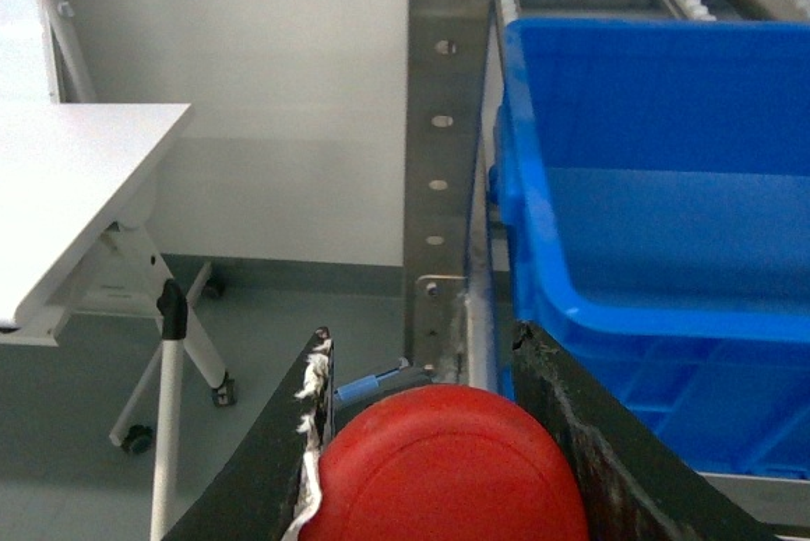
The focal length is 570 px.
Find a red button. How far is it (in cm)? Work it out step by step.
Pixel: (455, 463)
Edges: (320, 462), (566, 462)
Size in the image = 566 − 320 = 246 px
Actual size ≈ 3.2 cm
Depth = focal length × actual size ÷ size in the image = 570 × 3.2 ÷ 246 = 7.4 cm
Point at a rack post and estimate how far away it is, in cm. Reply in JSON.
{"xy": [455, 78], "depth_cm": 36.1}
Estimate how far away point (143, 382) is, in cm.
124.4
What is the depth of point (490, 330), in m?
0.431
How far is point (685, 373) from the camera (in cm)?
28.7
